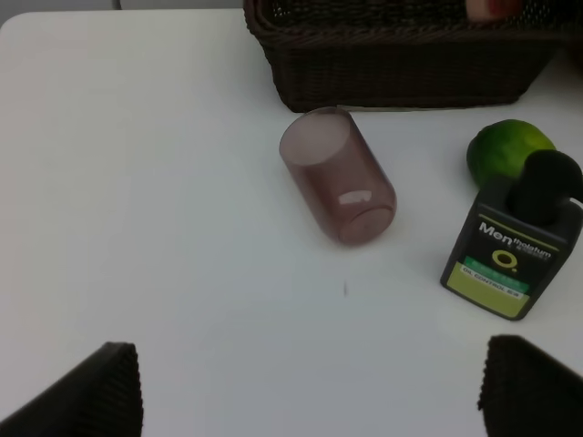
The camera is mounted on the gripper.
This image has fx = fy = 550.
### If the robot clears objects from left to right in the image, which does it pick first, the mauve cup or the dark green black-capped bottle near (521, 231)?
The mauve cup.

### From which side of the photo should a sideways-moving cover start so that the green fruit near (501, 149) stays visible longer than the mauve cup, right or left?
Left.

### After turning the picture upside down, would the green fruit near (501, 149) end up nearer the bottom edge than the dark green black-capped bottle near (521, 231)?
Yes.

### Which way should I slide the crop box to centre the dark green black-capped bottle near (521, 231), right or left?
Right.

